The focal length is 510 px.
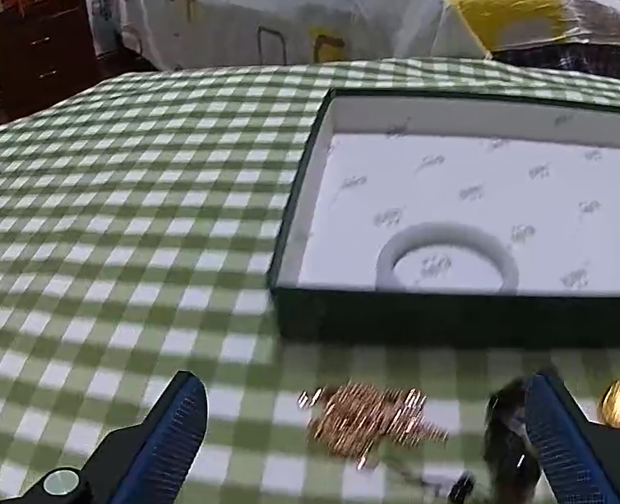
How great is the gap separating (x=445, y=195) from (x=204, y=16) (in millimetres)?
983

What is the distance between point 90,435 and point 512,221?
0.806 feet

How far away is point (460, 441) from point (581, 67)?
2.286 ft

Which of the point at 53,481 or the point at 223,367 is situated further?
the point at 223,367

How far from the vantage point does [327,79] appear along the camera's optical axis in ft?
1.546

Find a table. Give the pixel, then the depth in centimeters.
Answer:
[39, 245], 29.5 centimeters

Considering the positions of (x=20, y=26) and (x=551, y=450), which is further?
(x=20, y=26)

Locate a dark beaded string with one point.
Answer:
[502, 446]

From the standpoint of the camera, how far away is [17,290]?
0.261 meters

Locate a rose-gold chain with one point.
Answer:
(367, 413)

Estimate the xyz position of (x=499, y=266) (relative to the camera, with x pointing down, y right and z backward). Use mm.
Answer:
(8, 95, -243)

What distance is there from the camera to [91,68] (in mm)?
1912

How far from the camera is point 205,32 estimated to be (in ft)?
3.590

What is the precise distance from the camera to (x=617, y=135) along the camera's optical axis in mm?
335

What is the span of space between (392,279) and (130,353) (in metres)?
0.131

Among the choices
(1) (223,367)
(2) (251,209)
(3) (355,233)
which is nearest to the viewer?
(1) (223,367)

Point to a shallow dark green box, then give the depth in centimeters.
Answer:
[564, 314], 18.6 centimeters

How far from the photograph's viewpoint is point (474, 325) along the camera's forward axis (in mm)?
198

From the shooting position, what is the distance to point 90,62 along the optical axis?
74.47 inches

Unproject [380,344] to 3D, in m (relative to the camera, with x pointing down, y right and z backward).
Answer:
(0.040, 0.030, -0.215)

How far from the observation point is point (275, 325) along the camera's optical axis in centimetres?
23.1
